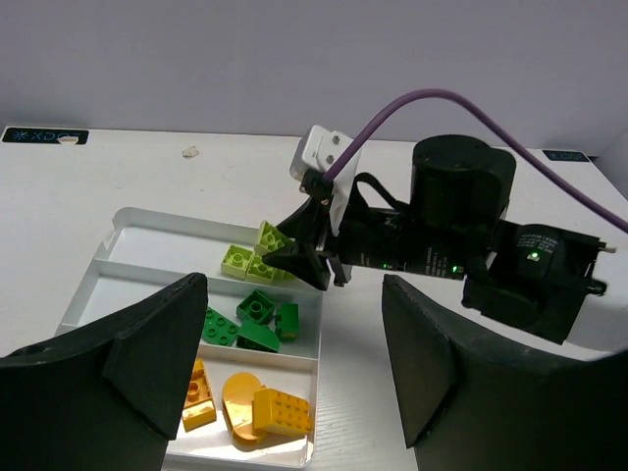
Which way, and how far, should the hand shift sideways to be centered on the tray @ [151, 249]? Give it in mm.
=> 192 left
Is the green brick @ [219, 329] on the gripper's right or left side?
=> left
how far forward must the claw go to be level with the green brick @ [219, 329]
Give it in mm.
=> 111
